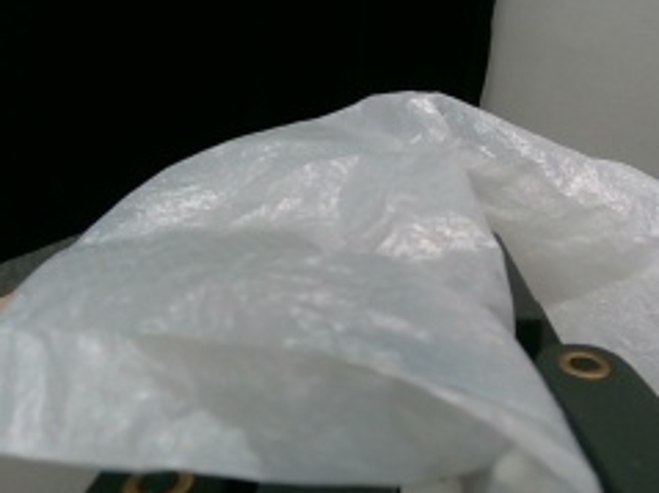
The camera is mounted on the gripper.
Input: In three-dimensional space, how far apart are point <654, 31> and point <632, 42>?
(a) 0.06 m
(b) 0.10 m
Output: a
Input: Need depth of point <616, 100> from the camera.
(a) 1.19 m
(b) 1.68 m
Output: b
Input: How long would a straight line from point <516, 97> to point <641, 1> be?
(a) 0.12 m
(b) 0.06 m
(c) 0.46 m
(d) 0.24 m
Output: c
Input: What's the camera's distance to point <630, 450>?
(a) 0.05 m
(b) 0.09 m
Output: a
